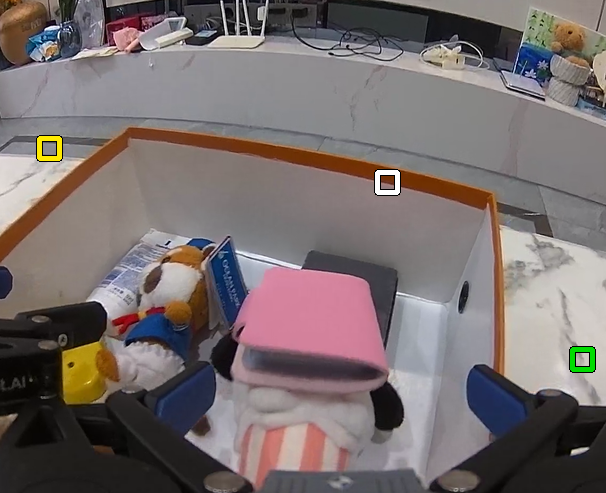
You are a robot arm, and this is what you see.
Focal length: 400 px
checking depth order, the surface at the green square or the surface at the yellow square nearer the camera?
It's the surface at the green square.
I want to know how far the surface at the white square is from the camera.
I'd say 26 cm.
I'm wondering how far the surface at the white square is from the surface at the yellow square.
Looks like 172 cm.
